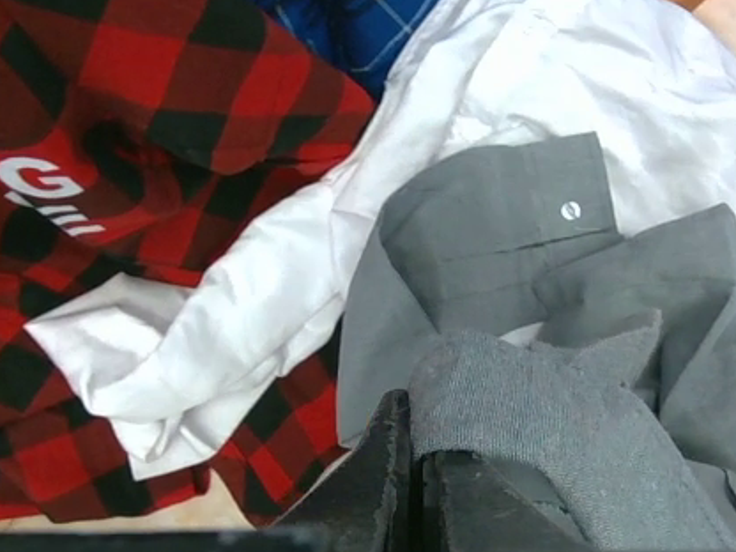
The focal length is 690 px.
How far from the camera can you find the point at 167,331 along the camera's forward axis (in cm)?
45.0

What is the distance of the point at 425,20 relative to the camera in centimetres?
44.7

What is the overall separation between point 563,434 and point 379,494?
4.4 centimetres

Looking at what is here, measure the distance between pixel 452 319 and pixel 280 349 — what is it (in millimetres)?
134

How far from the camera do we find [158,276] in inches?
19.75

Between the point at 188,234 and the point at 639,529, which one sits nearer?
the point at 639,529

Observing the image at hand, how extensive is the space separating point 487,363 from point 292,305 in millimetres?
358

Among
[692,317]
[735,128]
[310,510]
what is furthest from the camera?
[735,128]

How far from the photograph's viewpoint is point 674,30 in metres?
0.429

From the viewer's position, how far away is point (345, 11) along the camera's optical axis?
41.1 centimetres

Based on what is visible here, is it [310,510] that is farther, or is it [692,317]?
[692,317]

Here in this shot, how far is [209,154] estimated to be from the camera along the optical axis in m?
0.363

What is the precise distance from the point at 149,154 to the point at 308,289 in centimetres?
14.8

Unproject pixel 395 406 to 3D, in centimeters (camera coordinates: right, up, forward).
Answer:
(0.6, -2.6, 13.6)

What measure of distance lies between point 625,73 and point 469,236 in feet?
0.454

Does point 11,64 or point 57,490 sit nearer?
point 11,64

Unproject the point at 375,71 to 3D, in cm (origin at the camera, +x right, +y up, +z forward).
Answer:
(0.6, 13.1, 45.7)

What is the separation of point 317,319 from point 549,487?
1.275 ft

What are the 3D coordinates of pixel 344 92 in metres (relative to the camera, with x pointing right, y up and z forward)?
(-0.013, 0.102, 0.395)

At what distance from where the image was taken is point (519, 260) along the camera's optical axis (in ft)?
1.384

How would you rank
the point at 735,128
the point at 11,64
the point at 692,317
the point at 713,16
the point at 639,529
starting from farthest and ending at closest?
the point at 713,16 → the point at 735,128 → the point at 692,317 → the point at 11,64 → the point at 639,529

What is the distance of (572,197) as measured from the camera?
1.381 feet

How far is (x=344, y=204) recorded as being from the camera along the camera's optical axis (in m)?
0.444
